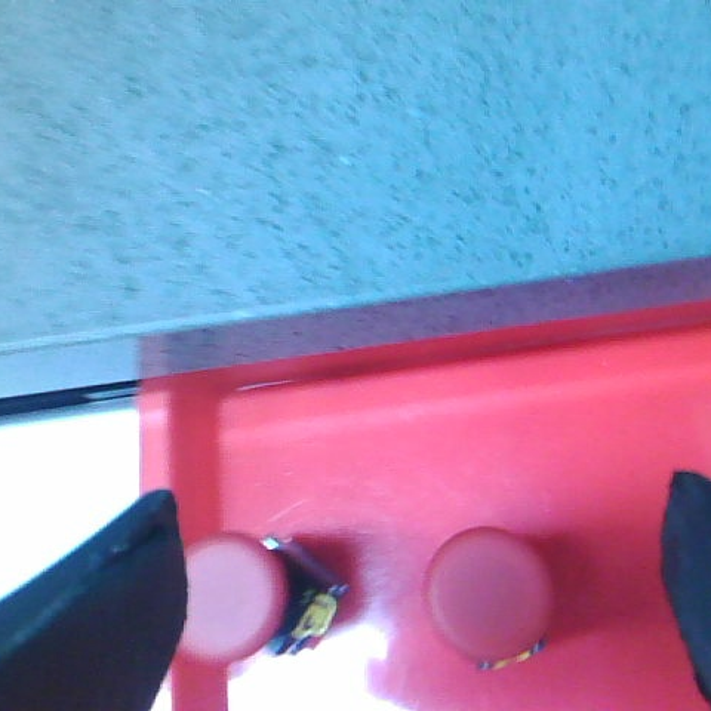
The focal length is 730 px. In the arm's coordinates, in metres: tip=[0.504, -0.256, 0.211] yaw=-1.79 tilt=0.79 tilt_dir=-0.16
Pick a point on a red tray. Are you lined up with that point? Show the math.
Red tray: pixel (547, 433)
Going straight down, the gripper lands at: (455, 600)
Gap right in the image ≈ 0.038 m
Gap up in the image ≈ 0.072 m
Image right, in the arm's axes = (cos(yaw), sin(yaw)) = (cos(-1.79), sin(-1.79)) = (-0.217, -0.976)
Image up, in the arm's axes = (-sin(yaw), cos(yaw)) = (0.976, -0.217)
Move = gap right · image right + gap up · image up = 0.038 · (-0.217, -0.976) + 0.072 · (0.976, -0.217) = (0.062, -0.053) m
Target = tip + move = (0.504, -0.256) + (0.062, -0.053) = (0.566, -0.309) m
Distance to move = √(0.062² + (-0.053)²) = 0.082 m
Lined up (within 0.02 m)? 0.082 ≥ 0.02, so no
